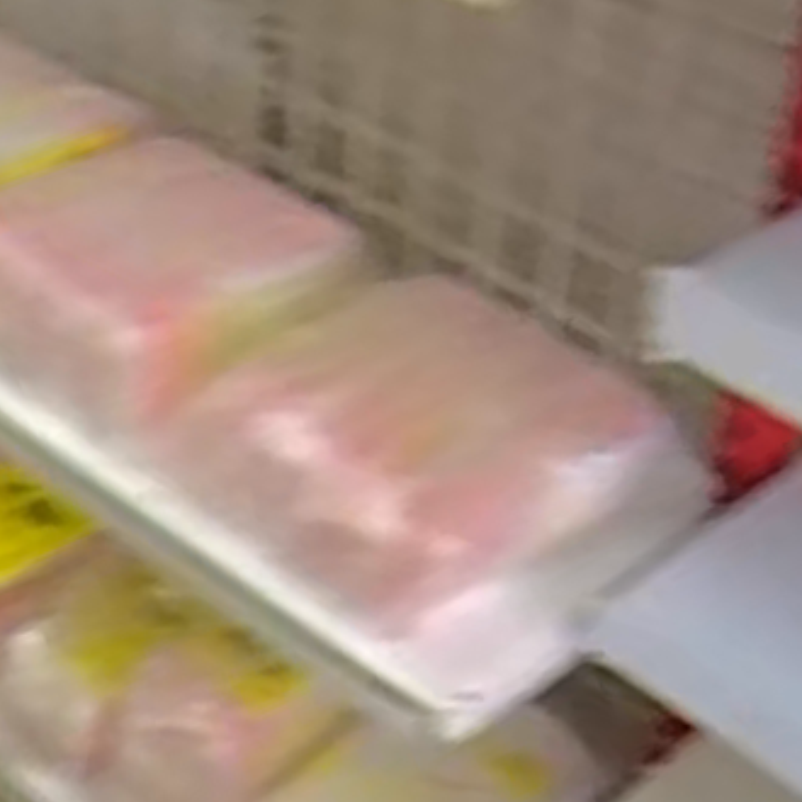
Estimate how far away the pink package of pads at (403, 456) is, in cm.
80.2
